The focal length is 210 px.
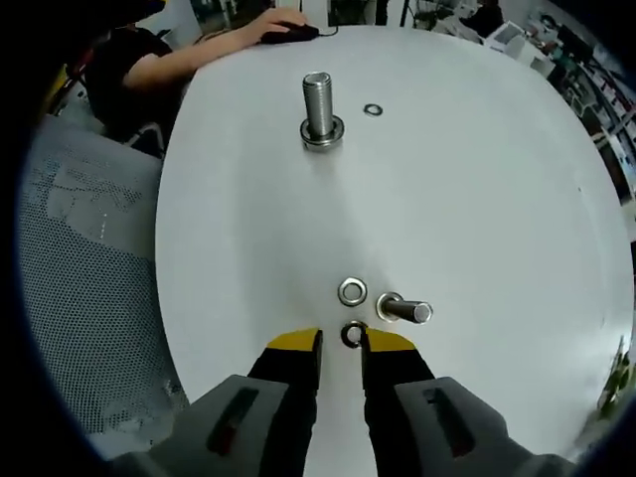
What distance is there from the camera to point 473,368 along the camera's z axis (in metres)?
0.12

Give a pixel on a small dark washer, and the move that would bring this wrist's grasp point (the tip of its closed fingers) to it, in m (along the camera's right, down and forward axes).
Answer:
(352,335), offset (0.002, 0.010, 0.001)

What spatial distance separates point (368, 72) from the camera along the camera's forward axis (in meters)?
0.21

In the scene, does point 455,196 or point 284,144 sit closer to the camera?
point 455,196

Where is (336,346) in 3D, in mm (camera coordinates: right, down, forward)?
(3, 73, 128)

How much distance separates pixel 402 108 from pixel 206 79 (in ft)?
1.10

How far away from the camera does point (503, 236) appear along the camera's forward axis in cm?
14.2

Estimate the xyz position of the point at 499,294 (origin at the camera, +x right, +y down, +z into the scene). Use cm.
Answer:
(13.9, 4.7, 12.9)

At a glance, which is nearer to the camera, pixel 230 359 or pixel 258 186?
pixel 230 359

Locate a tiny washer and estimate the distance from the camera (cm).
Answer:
[373,109], 18.4 cm

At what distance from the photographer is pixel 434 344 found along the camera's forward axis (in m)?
0.12

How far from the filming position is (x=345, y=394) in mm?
117

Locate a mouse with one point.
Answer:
(296, 34)

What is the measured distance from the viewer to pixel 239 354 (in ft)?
0.42

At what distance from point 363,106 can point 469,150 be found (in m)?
0.12

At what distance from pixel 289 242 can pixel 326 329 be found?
6.6 centimetres

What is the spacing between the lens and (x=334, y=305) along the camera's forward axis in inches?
5.34

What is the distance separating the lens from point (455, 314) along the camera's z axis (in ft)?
0.42

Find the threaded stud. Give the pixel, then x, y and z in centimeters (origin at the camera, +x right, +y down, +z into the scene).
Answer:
(318, 99), at (-0.9, -9.3, 11.9)

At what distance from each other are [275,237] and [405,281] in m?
0.10

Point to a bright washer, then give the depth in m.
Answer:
[351, 291], 0.137 m

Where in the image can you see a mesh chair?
[79,248]
